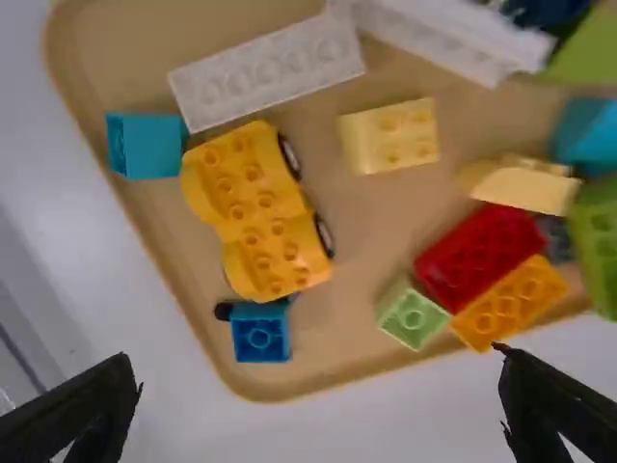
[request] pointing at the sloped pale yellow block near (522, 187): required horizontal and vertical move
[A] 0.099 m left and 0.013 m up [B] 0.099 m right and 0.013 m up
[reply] B
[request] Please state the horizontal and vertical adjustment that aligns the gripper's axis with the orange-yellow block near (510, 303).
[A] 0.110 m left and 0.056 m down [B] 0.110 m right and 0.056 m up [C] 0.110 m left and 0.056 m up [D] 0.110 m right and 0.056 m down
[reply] D
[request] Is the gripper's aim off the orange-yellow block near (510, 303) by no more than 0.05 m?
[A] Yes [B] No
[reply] B
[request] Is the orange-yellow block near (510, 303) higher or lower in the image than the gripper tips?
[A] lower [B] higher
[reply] B
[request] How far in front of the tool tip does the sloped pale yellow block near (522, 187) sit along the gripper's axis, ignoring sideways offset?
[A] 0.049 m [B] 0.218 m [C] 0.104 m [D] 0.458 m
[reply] C
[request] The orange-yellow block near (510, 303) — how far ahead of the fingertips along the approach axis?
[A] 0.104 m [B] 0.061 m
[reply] A
